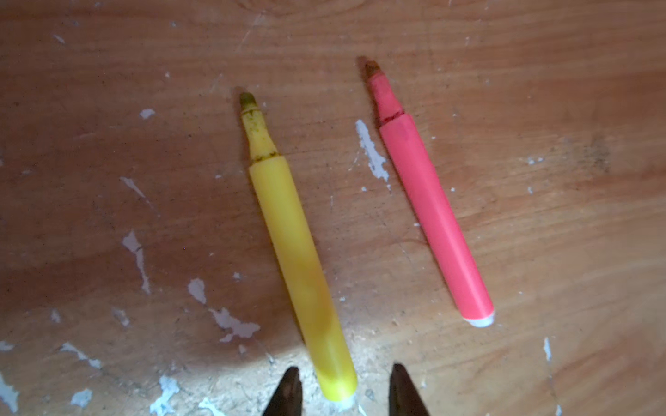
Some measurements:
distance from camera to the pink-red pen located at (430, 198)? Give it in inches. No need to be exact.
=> about 5 inches
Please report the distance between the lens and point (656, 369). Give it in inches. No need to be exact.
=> about 7 inches
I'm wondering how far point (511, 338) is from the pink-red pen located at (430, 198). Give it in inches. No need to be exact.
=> about 3 inches
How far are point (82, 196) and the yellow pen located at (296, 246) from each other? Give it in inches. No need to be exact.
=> about 3 inches
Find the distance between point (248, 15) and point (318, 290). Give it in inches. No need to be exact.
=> about 4 inches
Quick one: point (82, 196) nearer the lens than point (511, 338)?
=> yes
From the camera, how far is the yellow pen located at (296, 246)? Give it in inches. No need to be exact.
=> about 5 inches
